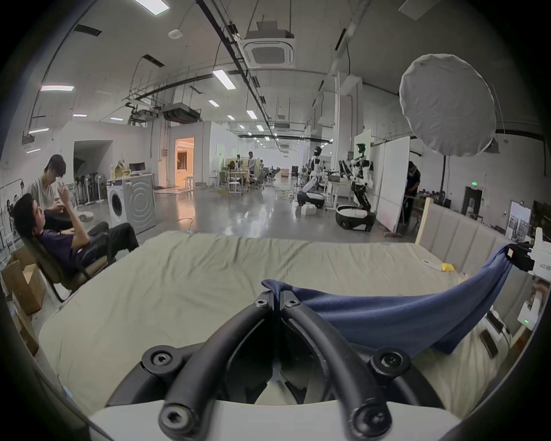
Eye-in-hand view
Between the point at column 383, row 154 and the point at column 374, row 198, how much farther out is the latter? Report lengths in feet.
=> Around 1.4 ft, I think.
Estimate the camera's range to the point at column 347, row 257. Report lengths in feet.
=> About 2.7 ft.
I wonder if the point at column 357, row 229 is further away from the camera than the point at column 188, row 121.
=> no
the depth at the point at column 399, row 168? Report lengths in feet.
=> Approximately 7.4 ft.
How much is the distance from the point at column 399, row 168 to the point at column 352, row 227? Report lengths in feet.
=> I get 4.6 ft.
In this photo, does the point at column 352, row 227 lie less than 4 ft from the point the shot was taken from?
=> no
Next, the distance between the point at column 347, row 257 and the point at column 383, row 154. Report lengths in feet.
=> My estimate is 10.7 ft.
